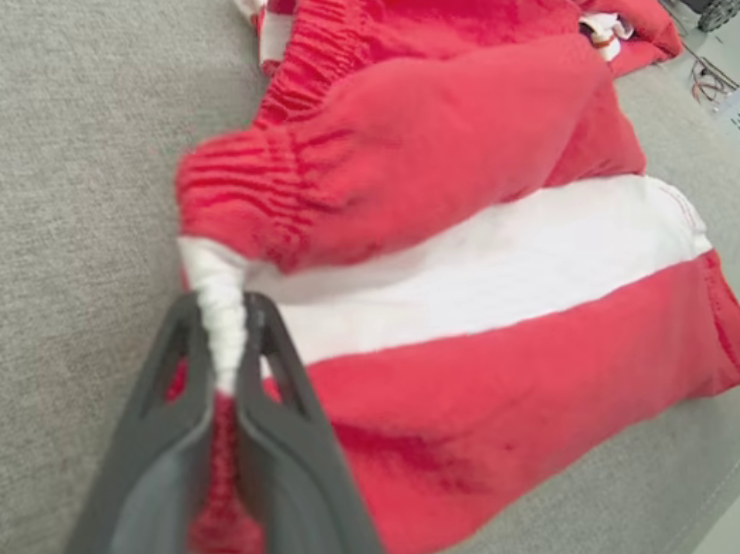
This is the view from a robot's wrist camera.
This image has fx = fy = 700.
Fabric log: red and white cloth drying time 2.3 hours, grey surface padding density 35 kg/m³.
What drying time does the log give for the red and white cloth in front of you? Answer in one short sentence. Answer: The log gives a drying time of 2.3 hours.
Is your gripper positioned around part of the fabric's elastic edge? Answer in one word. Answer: Yes
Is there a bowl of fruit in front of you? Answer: No, there is no bowl of fruit in view.
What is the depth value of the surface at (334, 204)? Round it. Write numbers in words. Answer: thirteen centimetres
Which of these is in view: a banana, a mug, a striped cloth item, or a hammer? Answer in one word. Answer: Cloth
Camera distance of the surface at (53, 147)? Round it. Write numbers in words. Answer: seventeen centimetres
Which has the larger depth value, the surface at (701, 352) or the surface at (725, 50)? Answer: the surface at (725, 50)
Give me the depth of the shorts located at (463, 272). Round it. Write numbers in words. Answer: nineteen centimetres
